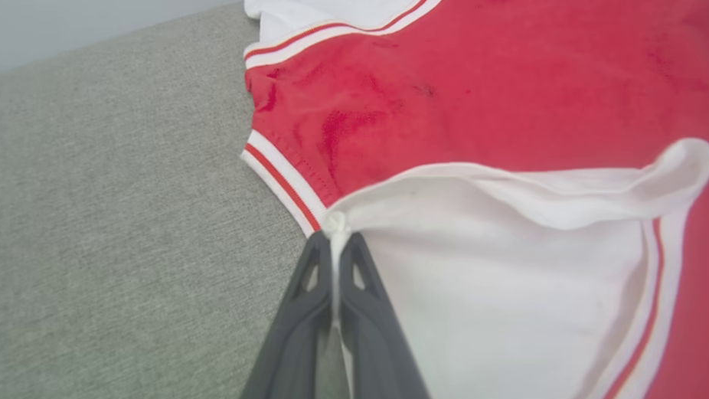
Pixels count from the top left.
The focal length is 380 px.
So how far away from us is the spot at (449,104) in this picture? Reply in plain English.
206 millimetres, roughly.
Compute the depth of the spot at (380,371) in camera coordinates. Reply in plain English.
I'd estimate 65 millimetres.
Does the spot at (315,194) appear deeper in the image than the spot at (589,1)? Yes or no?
no
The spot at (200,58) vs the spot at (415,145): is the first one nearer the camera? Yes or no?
no
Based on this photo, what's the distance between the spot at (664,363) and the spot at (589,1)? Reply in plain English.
It comes to 237 millimetres.
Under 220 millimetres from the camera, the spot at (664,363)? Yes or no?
yes
